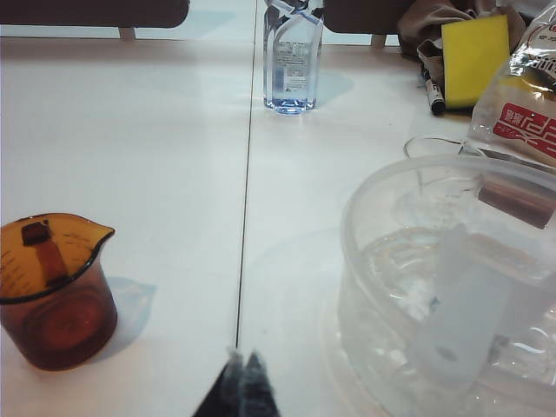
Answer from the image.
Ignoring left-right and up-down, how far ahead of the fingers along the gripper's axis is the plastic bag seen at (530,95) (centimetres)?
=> 27.5cm
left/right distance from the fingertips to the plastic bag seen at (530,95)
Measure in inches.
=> 8.3in to the right
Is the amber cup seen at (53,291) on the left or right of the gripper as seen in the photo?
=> left
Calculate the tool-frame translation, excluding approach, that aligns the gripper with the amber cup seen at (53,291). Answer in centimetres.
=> 9.0cm to the left / 3.7cm down
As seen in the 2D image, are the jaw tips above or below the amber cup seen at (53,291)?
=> below
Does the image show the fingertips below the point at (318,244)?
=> yes
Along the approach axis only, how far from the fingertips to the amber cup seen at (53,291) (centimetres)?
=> 6.1cm
